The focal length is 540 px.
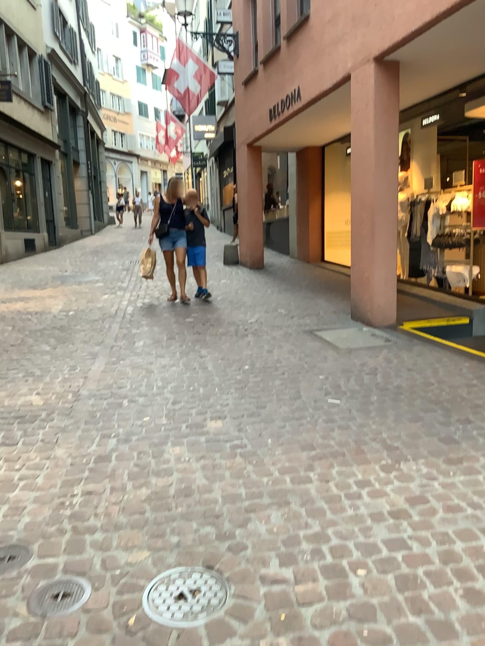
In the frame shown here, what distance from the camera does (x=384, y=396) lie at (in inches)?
143

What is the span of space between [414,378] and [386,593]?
92.5 inches

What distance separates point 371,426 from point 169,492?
4.24 feet

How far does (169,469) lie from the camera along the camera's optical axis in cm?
273

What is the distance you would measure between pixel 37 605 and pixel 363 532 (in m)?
1.23

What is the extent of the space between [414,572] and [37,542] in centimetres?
145

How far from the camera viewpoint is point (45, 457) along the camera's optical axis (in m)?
2.89

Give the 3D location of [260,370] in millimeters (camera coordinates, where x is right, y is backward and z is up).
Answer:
(150, -4301, -442)

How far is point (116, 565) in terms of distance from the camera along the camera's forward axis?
201 cm

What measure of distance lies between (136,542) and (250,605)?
576mm

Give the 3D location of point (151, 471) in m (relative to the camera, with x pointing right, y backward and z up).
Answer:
(-0.45, -2.70, -0.79)

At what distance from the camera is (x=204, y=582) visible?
74.6 inches

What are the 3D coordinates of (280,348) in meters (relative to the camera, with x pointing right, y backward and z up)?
(0.36, -4.93, -0.30)

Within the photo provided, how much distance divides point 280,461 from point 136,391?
1.48 metres

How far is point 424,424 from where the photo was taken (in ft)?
10.4

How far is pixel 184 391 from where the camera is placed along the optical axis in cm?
387

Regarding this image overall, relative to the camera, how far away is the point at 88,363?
457 cm

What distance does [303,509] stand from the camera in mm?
2326
